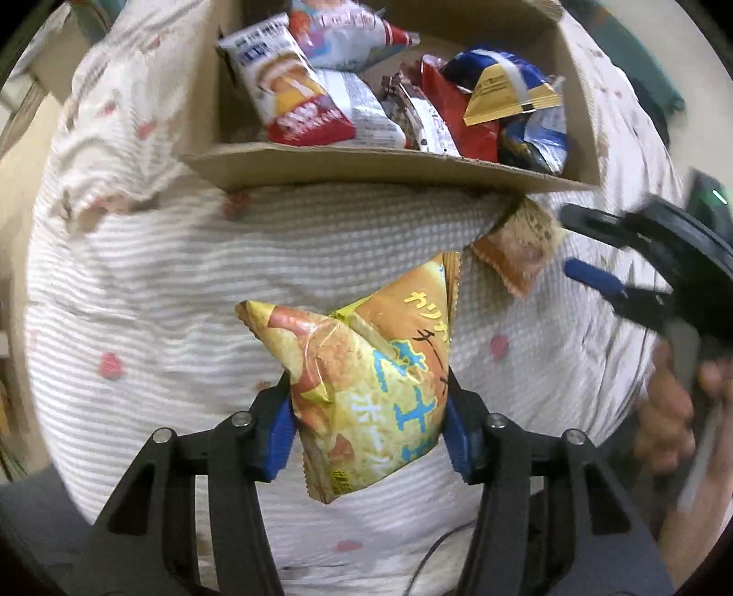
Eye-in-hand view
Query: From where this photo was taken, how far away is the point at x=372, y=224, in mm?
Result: About 184 mm.
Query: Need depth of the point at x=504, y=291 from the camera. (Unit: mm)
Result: About 203 mm.
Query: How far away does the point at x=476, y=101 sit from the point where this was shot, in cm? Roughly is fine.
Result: About 14 cm.
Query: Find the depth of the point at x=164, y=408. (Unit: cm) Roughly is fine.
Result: About 15 cm.
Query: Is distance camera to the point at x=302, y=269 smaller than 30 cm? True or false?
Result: True.
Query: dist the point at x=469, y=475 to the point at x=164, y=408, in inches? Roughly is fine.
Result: About 8 in.
